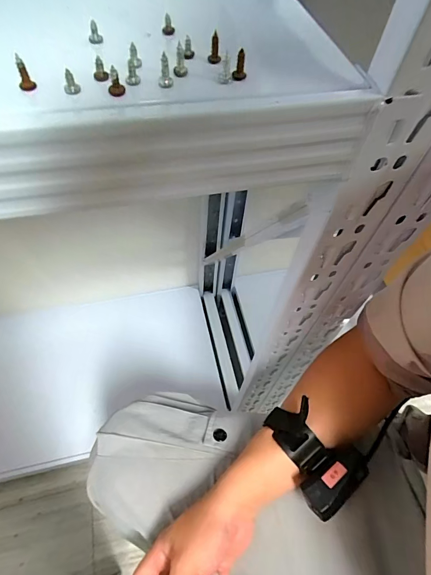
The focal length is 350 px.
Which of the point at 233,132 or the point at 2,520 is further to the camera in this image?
the point at 2,520

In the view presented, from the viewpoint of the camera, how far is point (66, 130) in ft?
0.483

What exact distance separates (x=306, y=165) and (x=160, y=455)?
1.192 feet

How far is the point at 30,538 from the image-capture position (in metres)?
0.818

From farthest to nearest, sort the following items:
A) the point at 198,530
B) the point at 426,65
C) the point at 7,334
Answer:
the point at 7,334 > the point at 198,530 > the point at 426,65

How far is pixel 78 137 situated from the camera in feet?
0.497

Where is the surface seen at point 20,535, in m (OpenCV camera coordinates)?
(-0.461, 0.586, 0.819)

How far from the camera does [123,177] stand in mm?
176

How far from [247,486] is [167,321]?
73.2cm

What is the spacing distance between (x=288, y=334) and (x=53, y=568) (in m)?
0.821

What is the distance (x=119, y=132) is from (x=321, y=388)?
318mm

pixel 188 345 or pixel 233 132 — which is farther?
pixel 188 345

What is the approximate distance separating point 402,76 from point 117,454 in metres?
0.445

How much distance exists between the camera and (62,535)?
0.820 metres

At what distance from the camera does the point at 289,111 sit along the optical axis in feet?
0.539

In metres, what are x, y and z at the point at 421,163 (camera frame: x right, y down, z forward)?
(0.129, -0.078, 0.218)

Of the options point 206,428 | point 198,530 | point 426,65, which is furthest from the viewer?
point 206,428

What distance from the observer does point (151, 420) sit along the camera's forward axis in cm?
43.7

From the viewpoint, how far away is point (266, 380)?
0.572 meters

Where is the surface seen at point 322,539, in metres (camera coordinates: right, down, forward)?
(0.109, 0.256, 0.352)

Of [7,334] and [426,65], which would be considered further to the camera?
[7,334]

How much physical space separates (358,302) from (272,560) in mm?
286

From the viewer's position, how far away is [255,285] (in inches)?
42.31
